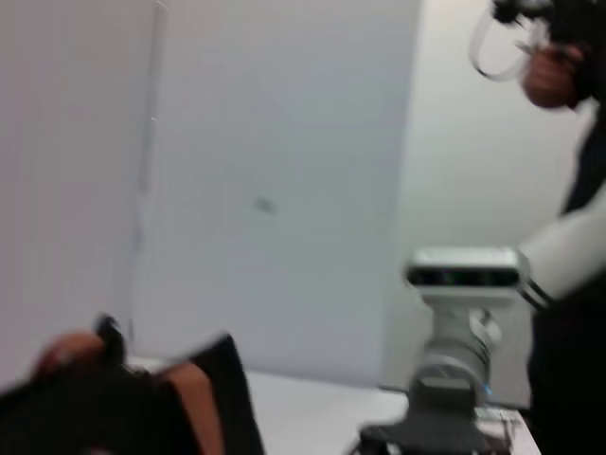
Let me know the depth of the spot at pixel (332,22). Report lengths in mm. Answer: about 869 millimetres
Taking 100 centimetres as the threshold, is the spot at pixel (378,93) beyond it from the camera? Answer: no
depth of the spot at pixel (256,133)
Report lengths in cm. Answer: about 91.2 centimetres
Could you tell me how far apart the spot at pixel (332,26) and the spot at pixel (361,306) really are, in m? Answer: about 0.427 metres
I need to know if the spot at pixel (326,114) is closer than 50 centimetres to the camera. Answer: no
